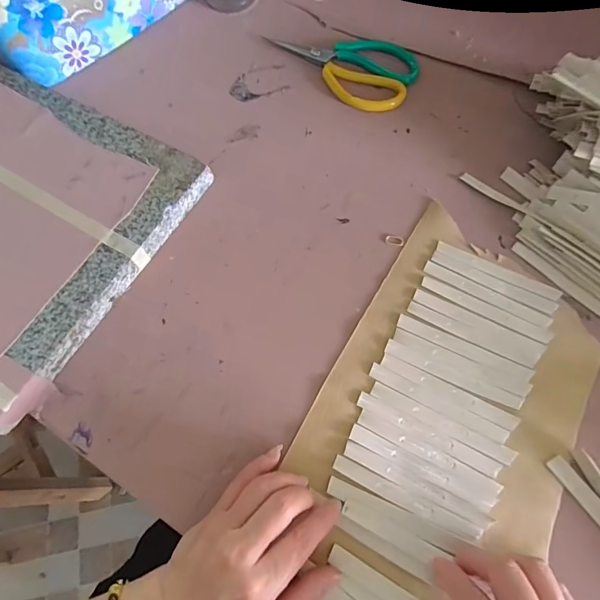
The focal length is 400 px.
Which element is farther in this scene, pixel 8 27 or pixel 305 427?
pixel 8 27

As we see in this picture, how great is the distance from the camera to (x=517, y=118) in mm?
443

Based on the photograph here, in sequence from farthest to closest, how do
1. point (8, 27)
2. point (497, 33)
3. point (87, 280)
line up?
1. point (497, 33)
2. point (8, 27)
3. point (87, 280)

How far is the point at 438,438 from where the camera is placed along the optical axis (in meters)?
0.321

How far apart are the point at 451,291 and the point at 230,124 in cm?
30.2

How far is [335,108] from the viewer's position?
0.460 m

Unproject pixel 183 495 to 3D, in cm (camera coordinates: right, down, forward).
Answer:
(-9.1, 15.3, 31.5)

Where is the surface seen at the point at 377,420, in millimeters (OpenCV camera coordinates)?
(63, 98, 328)

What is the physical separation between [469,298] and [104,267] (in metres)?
0.334

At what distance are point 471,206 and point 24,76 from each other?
0.527 metres

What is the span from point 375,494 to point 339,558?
0.051 metres

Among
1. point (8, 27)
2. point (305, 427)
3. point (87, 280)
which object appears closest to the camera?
point (305, 427)

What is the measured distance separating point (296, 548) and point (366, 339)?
169 millimetres

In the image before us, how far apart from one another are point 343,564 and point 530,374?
0.694 feet

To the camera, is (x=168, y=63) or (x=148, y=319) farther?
(x=168, y=63)

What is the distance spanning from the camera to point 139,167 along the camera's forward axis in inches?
15.94

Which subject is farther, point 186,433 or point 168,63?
point 168,63

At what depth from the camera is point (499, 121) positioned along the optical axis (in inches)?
17.45

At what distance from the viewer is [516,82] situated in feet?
1.518

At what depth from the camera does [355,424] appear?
327 millimetres

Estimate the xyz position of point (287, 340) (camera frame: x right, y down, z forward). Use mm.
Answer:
(-11, 36, 361)

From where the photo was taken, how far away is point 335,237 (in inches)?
15.71

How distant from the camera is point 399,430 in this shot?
0.324m
